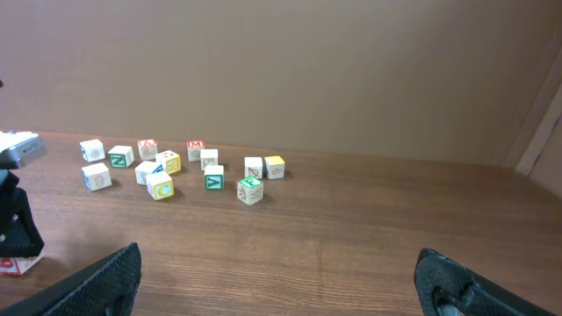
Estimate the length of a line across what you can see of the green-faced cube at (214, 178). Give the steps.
Actual size ≈ 4.1 cm
Edges: (214, 165), (214, 190)
Apparent size = 190 - 165 = 25 px
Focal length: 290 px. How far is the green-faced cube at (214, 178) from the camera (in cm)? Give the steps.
Distance from the camera = focal length · actual size / apparent size = 290 · 4.1 / 25 = 47.6 cm
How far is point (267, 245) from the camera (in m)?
0.363
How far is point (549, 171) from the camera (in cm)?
58.0
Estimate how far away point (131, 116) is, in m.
0.617
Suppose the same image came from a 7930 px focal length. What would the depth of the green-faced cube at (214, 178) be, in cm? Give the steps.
Distance from the camera = focal length · actual size / apparent size = 7930 · 4.1 / 25 = 1300.5 cm
